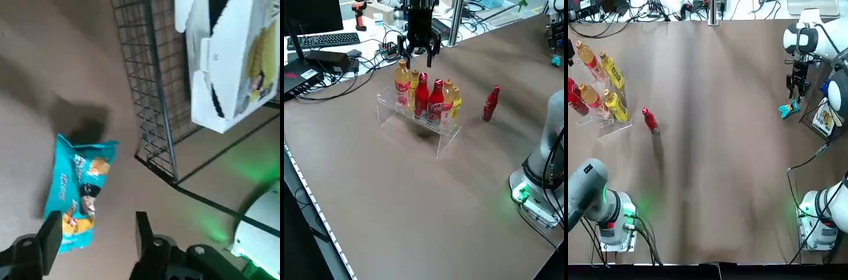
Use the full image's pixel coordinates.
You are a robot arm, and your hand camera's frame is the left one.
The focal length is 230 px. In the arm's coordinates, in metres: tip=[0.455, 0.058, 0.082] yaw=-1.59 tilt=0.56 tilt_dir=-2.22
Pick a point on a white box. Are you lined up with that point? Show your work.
White box: pixel (234, 58)
Where the gripper would land: (80, 189)
Offset right in the image ≈ 0.126 m
Offset up in the image ≈ 0.098 m
Image right, in the arm's axes = (cos(yaw), sin(yaw)) = (cos(-1.59), sin(-1.59)) = (-0.019, -1.000)
Image up, in the arm's axes = (-sin(yaw), cos(yaw)) = (1.000, -0.019)
Move = offset right × image right + offset up × image up = 0.126 × (-0.019, -1.000) + 0.098 × (1.000, -0.019) = (0.096, -0.128) m
Goal = tip + move = (0.455, 0.058) + (0.096, -0.128) = (0.551, -0.070) m
Distance to move = √(0.096² + (-0.128)²) = 0.160 m
Lined up (within 0.02 m)? 0.160 ≥ 0.02, so no
